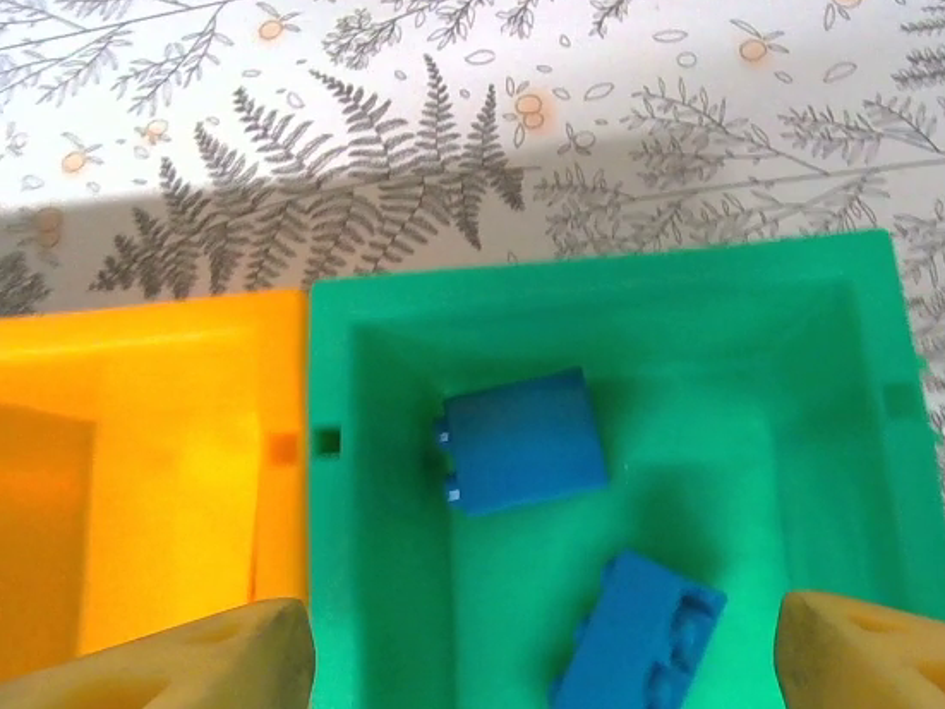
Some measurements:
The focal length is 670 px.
I need to move sideways to line up with the blue brick at 618,699, and the move is 0.019m to the right.
I need to move sideways to line up with the yellow-orange bin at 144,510, and the move is 0.127m to the left.
In the camera picture, the vertical way to aim at the blue brick at 618,699 is down.
Depth-wise, along the approach, the yellow-orange bin lies in front of the fingers by 0.107m.
